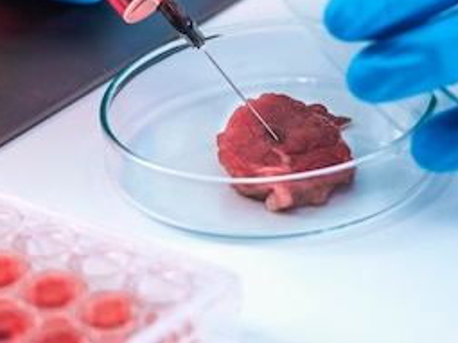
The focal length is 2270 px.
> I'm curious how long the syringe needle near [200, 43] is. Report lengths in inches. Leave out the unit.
2.0
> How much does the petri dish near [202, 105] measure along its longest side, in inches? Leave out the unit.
3.4
